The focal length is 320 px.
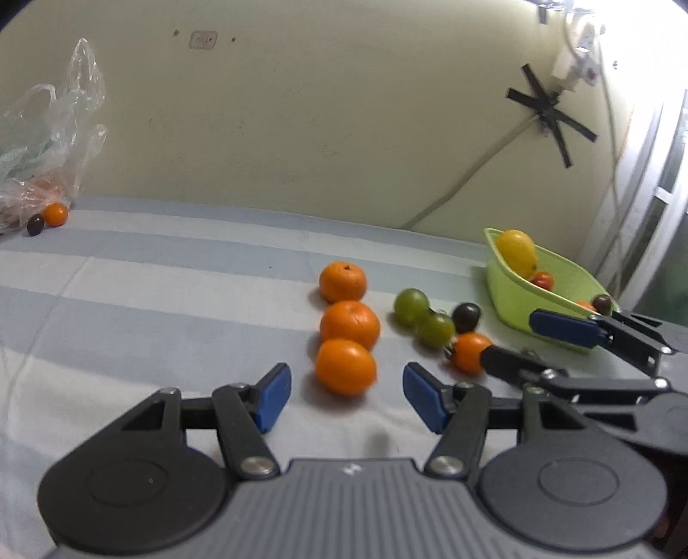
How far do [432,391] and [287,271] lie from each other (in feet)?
0.640

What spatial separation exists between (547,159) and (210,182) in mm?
528

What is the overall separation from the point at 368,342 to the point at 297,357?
4.5 centimetres

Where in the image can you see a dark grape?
(35, 225)

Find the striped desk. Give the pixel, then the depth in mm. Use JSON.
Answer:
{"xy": [151, 310], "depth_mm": 192}

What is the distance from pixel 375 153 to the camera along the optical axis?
1.293 feet

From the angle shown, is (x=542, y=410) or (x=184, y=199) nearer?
(x=542, y=410)

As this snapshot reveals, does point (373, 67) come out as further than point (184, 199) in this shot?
No

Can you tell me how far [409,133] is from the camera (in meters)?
0.385

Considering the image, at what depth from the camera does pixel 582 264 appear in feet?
1.859

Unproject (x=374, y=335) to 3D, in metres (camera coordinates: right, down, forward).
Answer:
(0.014, 0.025, 0.199)

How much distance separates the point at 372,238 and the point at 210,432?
310 mm

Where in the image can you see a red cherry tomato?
(543,281)

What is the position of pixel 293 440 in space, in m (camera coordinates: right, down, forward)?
(-0.030, 0.073, 0.147)

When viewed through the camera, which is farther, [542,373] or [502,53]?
[502,53]

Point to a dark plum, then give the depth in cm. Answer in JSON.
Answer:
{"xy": [467, 317], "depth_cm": 25.1}

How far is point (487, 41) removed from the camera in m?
0.309

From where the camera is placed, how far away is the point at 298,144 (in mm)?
368

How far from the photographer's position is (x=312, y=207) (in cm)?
42.4

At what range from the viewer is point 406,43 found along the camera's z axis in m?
0.306

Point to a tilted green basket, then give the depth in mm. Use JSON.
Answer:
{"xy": [511, 297], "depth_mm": 269}

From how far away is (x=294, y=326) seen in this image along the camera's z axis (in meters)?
0.218

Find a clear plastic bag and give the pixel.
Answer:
(52, 142)
